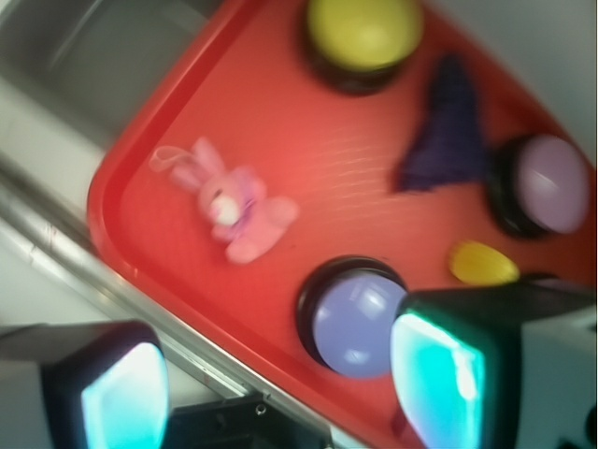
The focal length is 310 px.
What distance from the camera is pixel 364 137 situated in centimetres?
23.4

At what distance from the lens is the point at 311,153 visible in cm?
23.0

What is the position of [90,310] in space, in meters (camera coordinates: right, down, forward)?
(-0.140, 0.059, 0.216)

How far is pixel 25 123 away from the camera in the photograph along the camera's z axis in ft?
0.706

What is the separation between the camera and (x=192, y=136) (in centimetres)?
22.0

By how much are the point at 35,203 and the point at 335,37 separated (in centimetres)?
24.2

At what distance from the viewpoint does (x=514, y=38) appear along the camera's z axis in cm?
22.9

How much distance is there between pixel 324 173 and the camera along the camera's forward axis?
231 millimetres

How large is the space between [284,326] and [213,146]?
141mm

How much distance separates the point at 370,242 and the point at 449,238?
66 millimetres

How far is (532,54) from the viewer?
231 millimetres

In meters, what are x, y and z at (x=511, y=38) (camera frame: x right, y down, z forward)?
(0.186, -0.156, 0.229)

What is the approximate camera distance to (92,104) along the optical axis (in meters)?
0.221

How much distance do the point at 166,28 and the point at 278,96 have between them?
0.337 ft

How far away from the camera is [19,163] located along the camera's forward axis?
21.4 cm

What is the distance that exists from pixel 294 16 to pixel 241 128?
95 mm

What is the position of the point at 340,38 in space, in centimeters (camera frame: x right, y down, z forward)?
(3.7, -12.6, 19.8)
